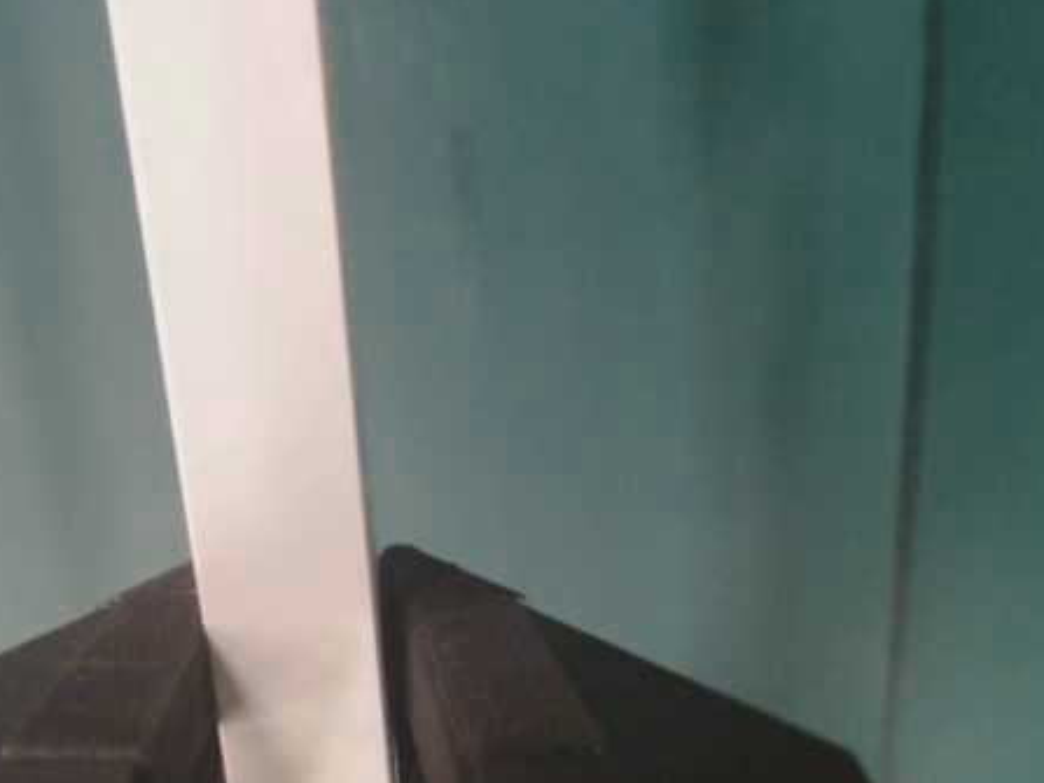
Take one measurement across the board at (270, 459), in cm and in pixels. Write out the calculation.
Real size ≈ 1.5 cm
Opposite edges: (179, 470), (358, 449)
Size in pixels = sqrt((358 - 179)^2 + (470 - 449)^2) = 180 px
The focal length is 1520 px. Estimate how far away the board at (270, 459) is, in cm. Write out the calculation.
Distance from the camera = focal length * real size / size in pixels = 1520 * 1.5 / 180 = 12.7 cm
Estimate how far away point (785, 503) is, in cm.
47.3
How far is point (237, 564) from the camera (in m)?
0.126
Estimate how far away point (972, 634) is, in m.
0.491
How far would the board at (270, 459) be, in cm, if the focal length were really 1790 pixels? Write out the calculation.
Distance from the camera = focal length * real size / size in pixels = 1790 * 1.5 / 180 = 14.9 cm
